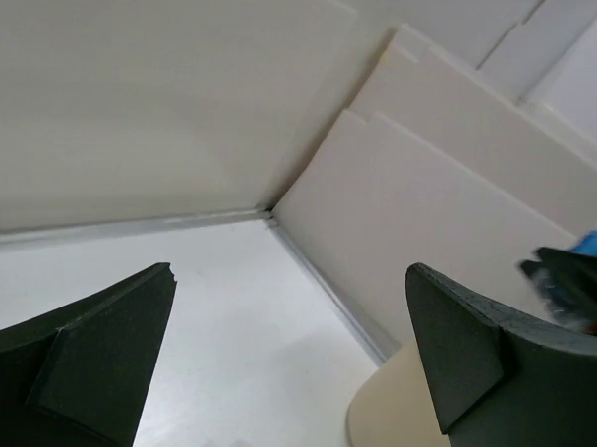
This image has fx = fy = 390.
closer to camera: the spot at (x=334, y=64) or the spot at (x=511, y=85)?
spot at (x=334, y=64)
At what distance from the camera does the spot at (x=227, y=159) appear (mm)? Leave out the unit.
837
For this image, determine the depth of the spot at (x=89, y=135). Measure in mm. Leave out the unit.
598
